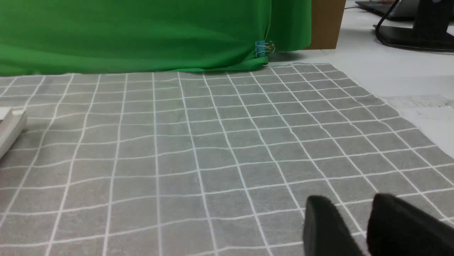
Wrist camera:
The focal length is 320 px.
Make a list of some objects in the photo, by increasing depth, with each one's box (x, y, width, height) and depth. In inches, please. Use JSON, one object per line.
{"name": "gray grid cloth", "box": [0, 64, 454, 192], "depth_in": 14.7}
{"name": "green cloth", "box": [0, 0, 311, 75], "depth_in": 21.7}
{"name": "brown cardboard box", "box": [305, 0, 41, 49], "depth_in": 27.3}
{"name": "black monitor stand", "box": [380, 0, 74, 51], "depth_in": 29.9}

